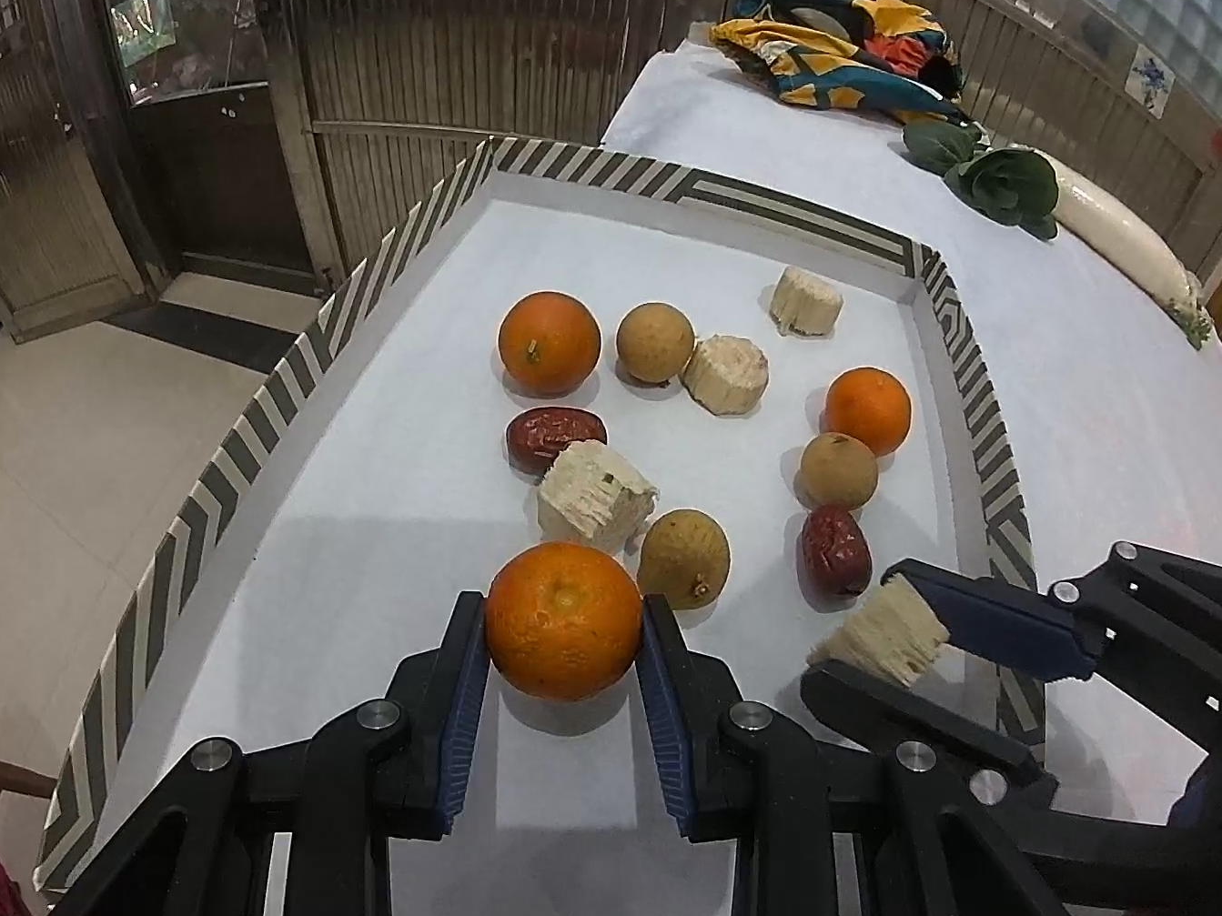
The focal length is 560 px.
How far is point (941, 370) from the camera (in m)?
0.20
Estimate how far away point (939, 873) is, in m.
0.04
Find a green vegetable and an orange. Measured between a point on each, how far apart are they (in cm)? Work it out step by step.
Green vegetable: at (938, 145), depth ~ 34.0 cm
Orange: at (564, 609), depth ~ 10.4 cm
Gap across the image ~ 45.6 cm
Depth gap = 34.0 - 10.4 = 23.6 cm
Distance = sqrt(gap across the image**2 + depth gap**2) = sqrt(45.6**2 + 23.6**2) = 51.3 cm
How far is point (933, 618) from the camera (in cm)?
10.1
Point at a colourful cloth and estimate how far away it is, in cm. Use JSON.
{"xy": [827, 43], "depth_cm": 36.6}
